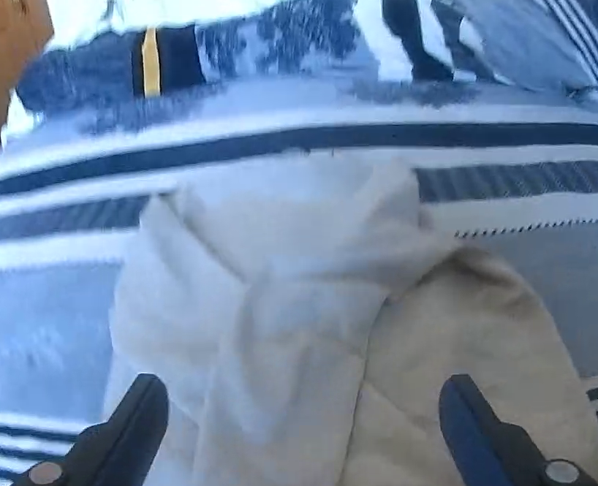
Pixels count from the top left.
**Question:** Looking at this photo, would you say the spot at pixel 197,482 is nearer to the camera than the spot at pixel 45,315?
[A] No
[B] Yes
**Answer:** B

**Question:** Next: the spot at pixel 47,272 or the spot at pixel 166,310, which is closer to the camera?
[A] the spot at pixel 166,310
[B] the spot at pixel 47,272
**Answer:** A

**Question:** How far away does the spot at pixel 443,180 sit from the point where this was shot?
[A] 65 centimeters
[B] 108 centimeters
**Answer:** A

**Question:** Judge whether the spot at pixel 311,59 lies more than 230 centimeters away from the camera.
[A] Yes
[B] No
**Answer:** B

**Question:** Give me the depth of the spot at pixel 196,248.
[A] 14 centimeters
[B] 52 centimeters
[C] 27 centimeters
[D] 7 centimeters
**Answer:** B

